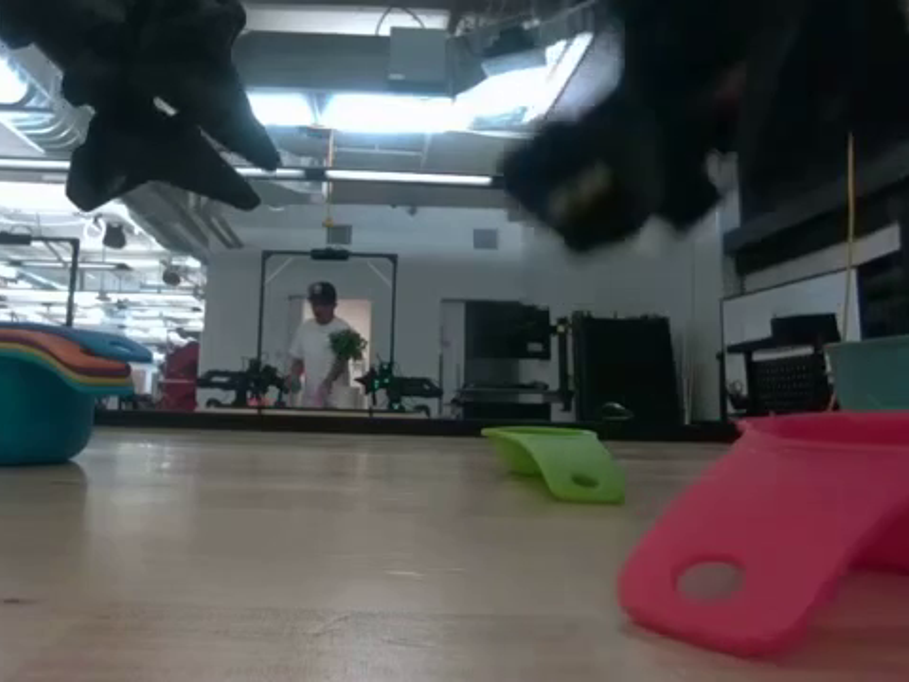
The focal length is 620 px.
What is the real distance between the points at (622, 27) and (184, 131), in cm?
22.1
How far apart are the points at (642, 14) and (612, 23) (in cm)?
1.1
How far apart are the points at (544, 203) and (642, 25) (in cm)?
7.7
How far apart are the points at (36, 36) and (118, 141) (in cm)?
5.8
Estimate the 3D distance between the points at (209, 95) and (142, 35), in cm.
3.6
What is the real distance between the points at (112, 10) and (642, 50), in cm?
23.2
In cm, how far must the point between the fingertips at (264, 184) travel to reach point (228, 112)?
3.9
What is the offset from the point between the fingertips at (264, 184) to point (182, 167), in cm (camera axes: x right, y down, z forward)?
-4.2, -0.9, -0.1
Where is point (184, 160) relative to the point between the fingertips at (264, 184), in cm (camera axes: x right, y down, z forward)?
-4.2, -1.4, 0.3
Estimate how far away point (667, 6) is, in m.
0.223
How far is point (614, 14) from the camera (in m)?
0.229
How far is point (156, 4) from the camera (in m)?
0.274
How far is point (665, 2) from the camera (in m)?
0.222
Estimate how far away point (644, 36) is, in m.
0.235
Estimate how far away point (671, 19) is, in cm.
23.2
